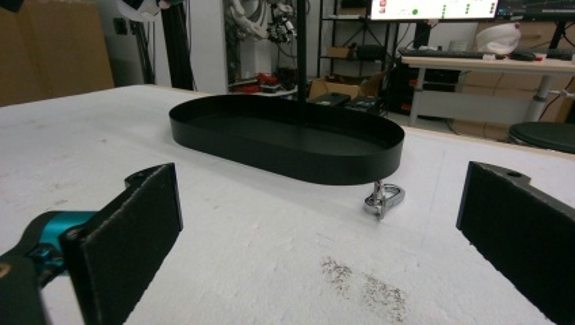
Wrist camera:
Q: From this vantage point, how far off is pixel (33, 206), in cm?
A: 23.2
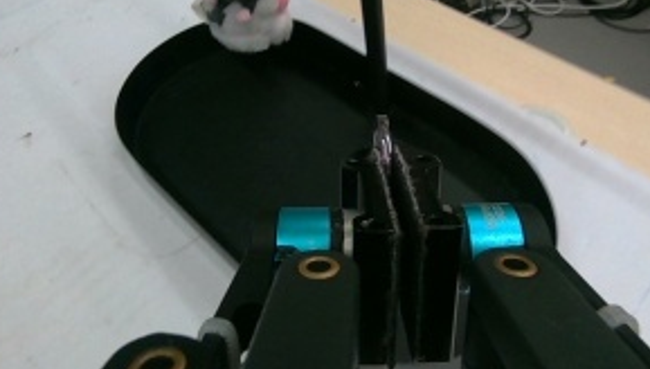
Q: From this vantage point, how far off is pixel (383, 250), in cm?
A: 7.8
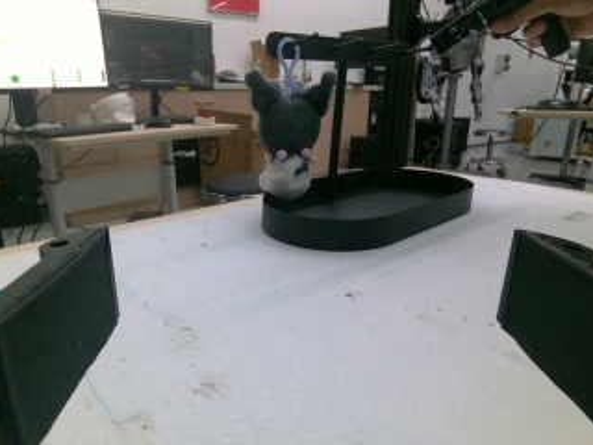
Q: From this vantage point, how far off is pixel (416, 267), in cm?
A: 33.9
